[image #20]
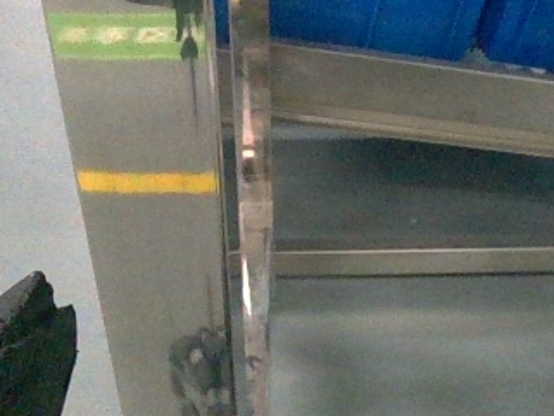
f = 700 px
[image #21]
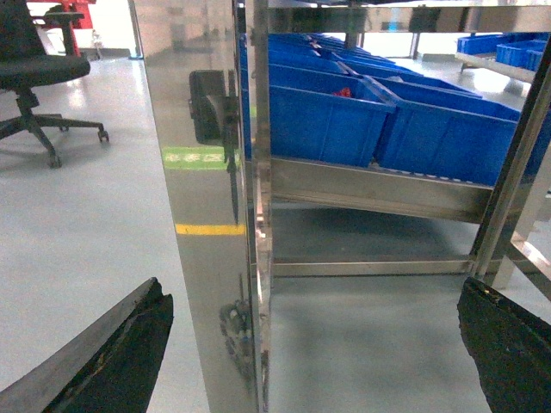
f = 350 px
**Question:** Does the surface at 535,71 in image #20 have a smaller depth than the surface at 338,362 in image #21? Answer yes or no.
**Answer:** no

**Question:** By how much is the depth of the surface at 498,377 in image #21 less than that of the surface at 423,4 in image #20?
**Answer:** 0.733 m

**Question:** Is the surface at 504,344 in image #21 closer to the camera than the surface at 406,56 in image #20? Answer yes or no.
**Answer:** yes

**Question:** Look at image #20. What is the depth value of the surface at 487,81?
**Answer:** about 0.826 m

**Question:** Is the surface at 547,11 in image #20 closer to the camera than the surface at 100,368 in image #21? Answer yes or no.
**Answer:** no

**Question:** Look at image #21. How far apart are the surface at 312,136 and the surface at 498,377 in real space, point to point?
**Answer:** about 0.775 m

